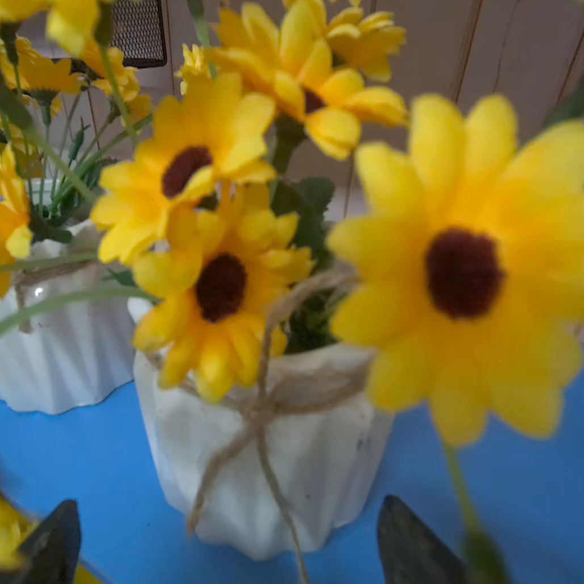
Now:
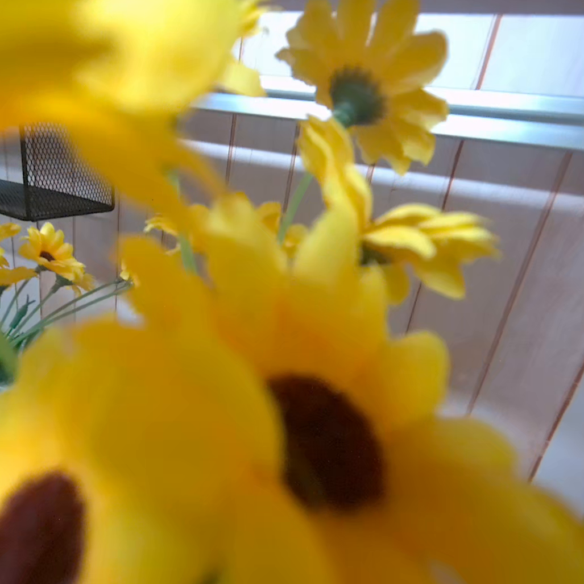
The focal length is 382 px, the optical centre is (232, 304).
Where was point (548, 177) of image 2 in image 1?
out of view
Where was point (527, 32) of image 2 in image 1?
out of view
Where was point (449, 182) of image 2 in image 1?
out of view
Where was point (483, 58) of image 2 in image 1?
out of view
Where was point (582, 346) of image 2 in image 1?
out of view
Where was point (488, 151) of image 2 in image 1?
out of view
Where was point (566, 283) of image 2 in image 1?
out of view
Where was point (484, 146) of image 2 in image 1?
out of view
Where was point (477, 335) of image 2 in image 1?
out of view
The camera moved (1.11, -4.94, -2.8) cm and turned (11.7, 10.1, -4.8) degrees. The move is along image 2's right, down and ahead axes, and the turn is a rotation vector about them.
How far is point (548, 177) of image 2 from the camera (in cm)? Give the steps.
Same point in image 1: out of view, so can't triangulate
Estimated depth ≈ 30.8 cm
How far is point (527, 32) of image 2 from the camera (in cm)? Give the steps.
Same point in image 1: out of view, so can't triangulate
Estimated depth ≈ 29.3 cm
